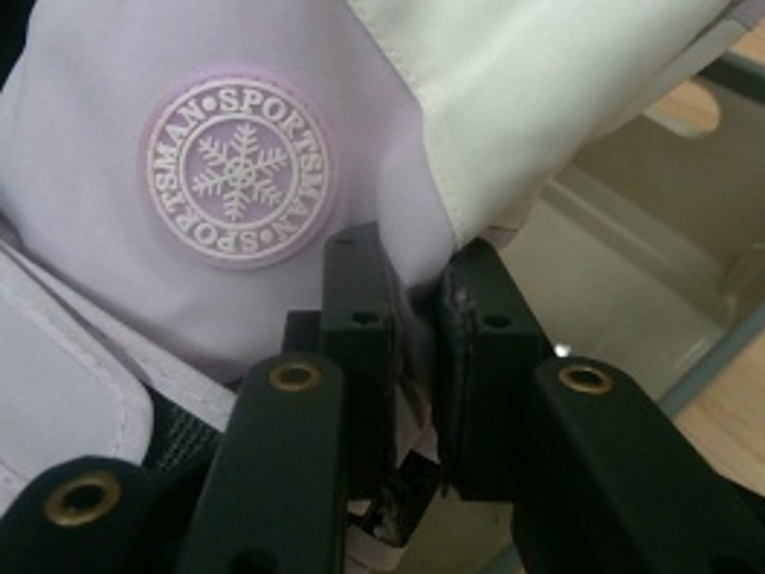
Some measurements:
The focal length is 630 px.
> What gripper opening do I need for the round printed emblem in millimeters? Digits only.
25
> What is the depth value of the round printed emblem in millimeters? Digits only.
87
